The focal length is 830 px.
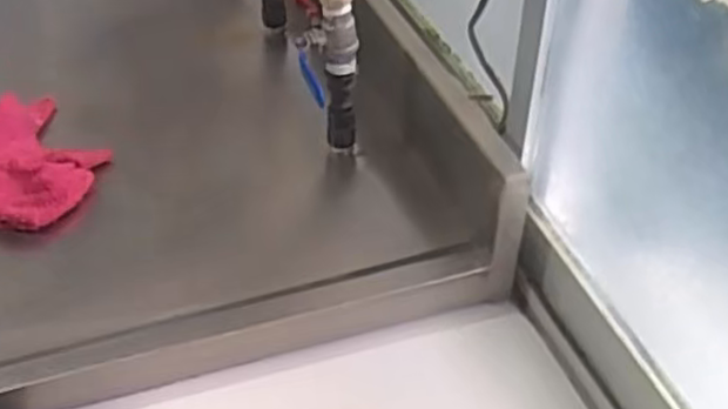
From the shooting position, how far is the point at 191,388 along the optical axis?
0.664m

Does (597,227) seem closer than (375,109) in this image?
Yes

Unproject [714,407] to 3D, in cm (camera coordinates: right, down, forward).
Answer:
(21.6, 12.5, 56.2)

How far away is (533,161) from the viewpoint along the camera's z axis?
0.704m

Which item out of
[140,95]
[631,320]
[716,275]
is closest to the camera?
[716,275]

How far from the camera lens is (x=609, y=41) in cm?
57.1

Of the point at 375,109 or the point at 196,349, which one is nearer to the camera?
the point at 196,349

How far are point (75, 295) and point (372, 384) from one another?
0.257 m

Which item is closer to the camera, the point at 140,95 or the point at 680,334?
the point at 680,334

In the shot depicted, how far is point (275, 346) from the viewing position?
0.681 meters

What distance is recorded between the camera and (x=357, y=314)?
69.1 centimetres

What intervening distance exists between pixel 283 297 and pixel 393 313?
0.314 ft

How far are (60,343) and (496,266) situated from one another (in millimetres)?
358

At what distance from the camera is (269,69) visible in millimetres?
1025

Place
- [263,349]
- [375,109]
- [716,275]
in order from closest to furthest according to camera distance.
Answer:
[716,275] → [263,349] → [375,109]

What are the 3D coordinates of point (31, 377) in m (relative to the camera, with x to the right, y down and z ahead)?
(-0.252, 0.132, 0.613)

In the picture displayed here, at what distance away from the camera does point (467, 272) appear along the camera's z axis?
700 millimetres

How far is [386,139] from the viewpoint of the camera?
2.779 feet

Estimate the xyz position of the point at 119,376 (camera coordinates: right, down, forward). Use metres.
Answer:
(-0.190, 0.134, 0.636)

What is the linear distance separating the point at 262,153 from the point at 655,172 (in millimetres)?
384

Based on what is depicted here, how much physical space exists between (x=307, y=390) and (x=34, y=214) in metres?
0.298

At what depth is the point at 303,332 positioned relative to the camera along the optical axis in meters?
0.682

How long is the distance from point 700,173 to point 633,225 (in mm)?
85
